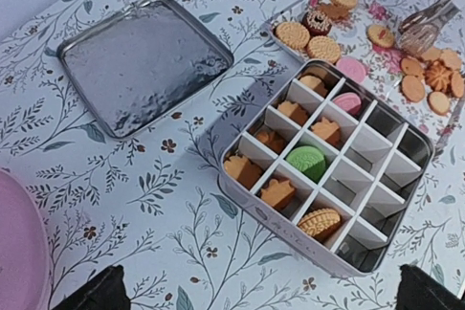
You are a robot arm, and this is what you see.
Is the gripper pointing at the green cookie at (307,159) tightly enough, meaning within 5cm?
no
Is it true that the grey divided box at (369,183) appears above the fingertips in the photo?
yes
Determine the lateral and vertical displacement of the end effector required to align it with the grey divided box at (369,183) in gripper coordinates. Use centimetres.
right by 10.9cm; down by 10.3cm
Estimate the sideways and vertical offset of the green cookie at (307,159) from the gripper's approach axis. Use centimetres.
right by 4.6cm; down by 8.6cm
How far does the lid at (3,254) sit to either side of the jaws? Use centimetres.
left by 27.3cm
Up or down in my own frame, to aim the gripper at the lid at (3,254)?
down
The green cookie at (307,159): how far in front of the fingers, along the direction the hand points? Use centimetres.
21.8cm
